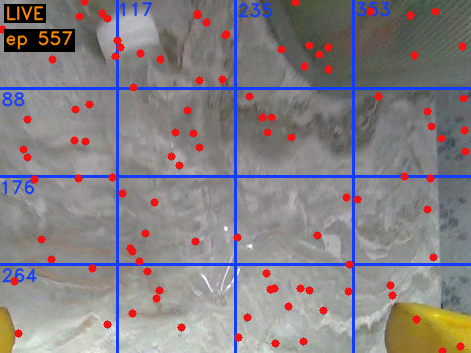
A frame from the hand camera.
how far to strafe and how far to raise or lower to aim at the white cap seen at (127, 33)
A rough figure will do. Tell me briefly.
Just 4 cm to the left and 6 cm up.
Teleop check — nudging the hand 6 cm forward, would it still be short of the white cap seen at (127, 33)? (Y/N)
Y.
